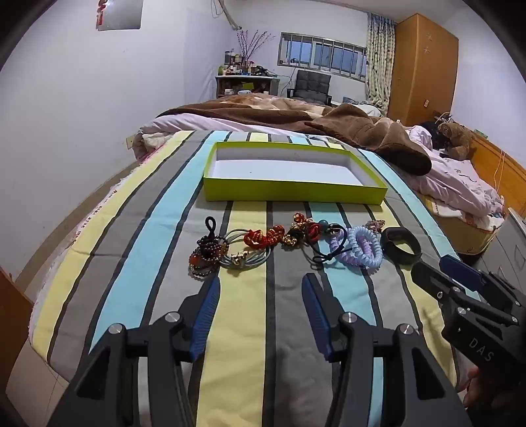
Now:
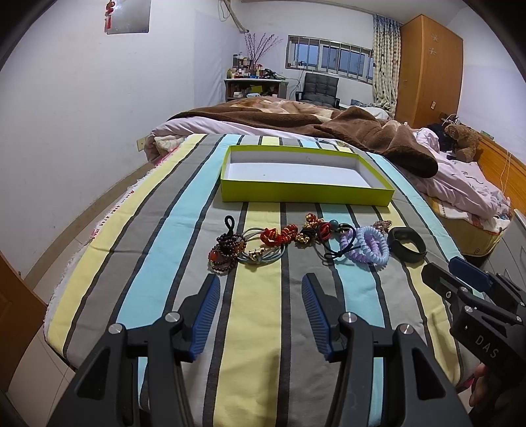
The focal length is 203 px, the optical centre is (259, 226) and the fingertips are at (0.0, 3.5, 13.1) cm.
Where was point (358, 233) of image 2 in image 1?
[350, 234]
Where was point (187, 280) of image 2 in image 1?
[167, 286]
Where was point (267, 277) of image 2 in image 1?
[250, 282]
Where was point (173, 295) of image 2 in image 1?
[152, 303]
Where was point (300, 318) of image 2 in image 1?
[285, 328]
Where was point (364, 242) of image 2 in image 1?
[355, 243]
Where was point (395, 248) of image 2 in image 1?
[389, 250]
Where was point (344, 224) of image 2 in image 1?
[335, 225]
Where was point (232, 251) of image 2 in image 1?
[214, 255]
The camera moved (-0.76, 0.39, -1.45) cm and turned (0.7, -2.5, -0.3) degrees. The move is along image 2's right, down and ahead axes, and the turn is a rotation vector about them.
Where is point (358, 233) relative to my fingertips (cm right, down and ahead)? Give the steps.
Match in image 1: (350, 234)
Lens distortion: small
Without the rotation = (350, 234) rotated by (-0.7, 2.5, 0.3) degrees = (361, 237)
Disparity in y = 237 - 233 = 4 px, too small to triangulate
Depth ≈ 21.6 cm
Right of the camera ≈ 11.5 cm
Down from the camera ≈ 0.9 cm
From the fingertips = (right, down, depth) - fingertips = (11.5, 0.9, 21.6) - (0.0, 3.5, 13.1) = (11.5, -2.6, 8.5) cm
Between the fingers? no
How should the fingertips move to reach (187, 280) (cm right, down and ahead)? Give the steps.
Match in image 1: (167, 286)
Lens distortion: too large to triangulate
Depth ≈ 18.1 cm
Right of the camera ≈ -6.9 cm
Down from the camera ≈ 5.2 cm
From the fingertips = (right, down, depth) - fingertips = (-6.9, 5.2, 18.1) - (0.0, 3.5, 13.1) = (-6.9, 1.7, 5.0) cm
Between the fingers? no
